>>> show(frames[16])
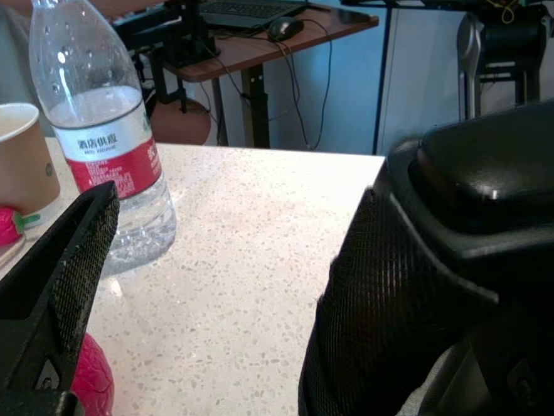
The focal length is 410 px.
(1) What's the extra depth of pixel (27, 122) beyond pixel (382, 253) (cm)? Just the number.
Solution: 26.2
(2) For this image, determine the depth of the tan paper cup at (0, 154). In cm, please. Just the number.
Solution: 30.1
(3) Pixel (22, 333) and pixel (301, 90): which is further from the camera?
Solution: pixel (301, 90)
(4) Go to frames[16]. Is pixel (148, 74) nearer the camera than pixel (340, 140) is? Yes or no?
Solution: yes
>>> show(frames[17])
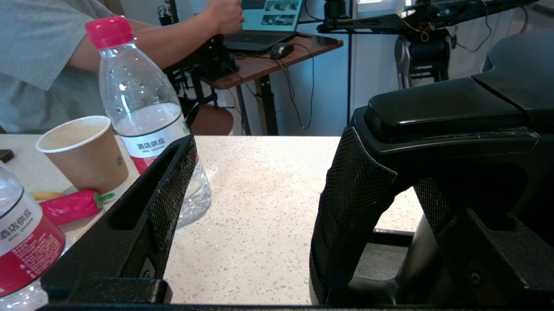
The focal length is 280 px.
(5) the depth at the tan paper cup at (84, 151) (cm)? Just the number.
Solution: 31.3
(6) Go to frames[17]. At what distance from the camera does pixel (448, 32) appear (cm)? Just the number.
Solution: 102.9
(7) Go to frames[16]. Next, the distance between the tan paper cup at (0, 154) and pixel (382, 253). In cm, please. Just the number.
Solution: 33.4
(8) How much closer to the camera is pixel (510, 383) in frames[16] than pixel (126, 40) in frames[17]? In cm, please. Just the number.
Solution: 14.7
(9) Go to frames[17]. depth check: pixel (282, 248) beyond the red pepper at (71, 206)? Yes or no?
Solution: no
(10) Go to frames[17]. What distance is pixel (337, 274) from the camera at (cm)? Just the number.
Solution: 11.2
